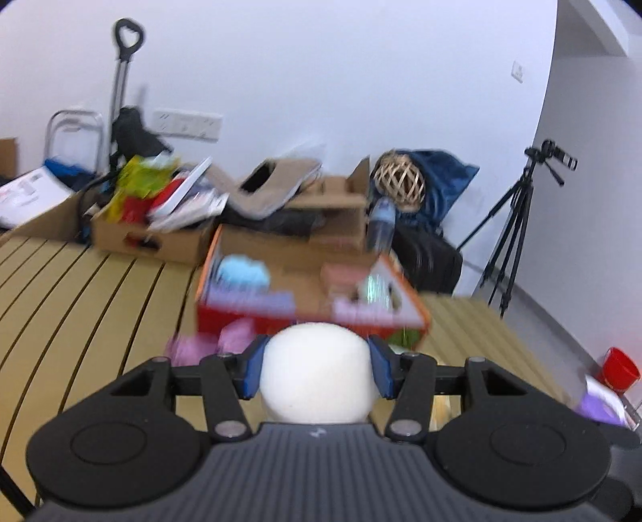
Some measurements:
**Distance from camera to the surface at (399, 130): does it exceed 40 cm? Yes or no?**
yes

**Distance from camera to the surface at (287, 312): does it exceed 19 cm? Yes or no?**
yes

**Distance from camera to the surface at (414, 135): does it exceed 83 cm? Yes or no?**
yes

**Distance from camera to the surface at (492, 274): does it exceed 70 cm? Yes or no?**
yes

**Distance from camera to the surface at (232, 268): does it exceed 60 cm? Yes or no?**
no

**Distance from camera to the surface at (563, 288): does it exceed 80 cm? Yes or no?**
yes

